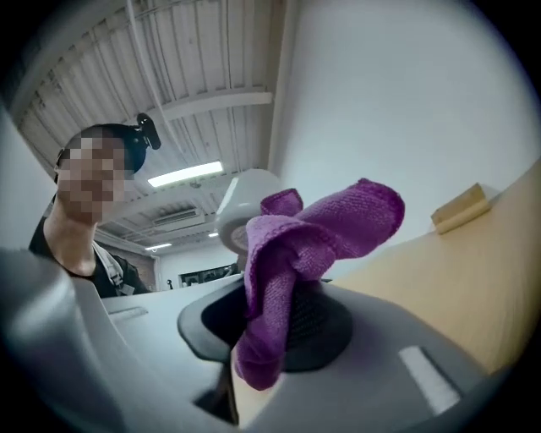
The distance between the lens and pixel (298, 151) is 1.45 m.
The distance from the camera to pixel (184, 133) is 1.60 m.
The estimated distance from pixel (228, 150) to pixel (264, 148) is 0.69 m.
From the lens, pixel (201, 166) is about 1.65 m away.
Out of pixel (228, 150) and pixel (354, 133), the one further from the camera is pixel (228, 150).
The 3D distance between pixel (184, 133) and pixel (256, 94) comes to 1.24 m.
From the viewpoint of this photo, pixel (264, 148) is 2.38 m away.
